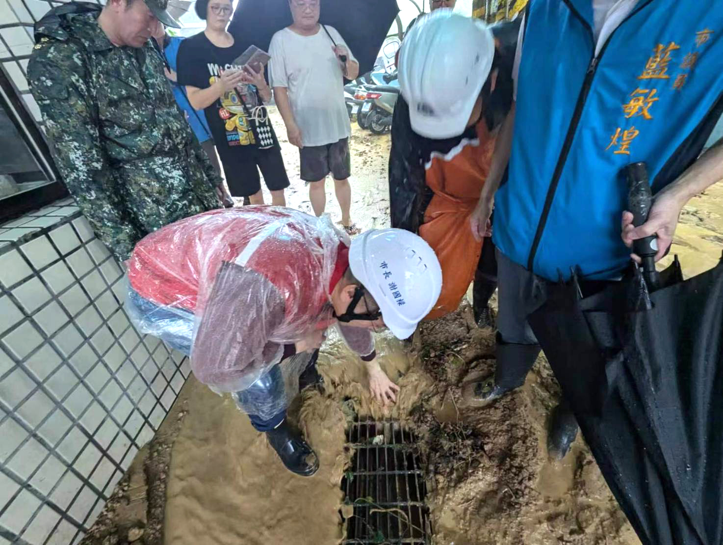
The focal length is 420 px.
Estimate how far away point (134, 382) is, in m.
1.467
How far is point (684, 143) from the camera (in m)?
0.892
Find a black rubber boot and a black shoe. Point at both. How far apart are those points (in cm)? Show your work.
Black rubber boot: at (561, 431), depth ≈ 141.2 cm
Black shoe: at (294, 450), depth ≈ 144.1 cm
Offset in the image plane ≈ 90.9 cm
Depth offset = 144.1 − 141.2 = 2.9 cm
Distance = √(offset in the image plane² + depth offset²) = √(90.9² + 2.9²) = 90.9 cm
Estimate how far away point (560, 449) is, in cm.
141.6
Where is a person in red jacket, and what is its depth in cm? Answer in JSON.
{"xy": [276, 302], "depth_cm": 99.6}
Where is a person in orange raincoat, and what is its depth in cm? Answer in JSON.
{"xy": [450, 146], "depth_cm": 134.5}
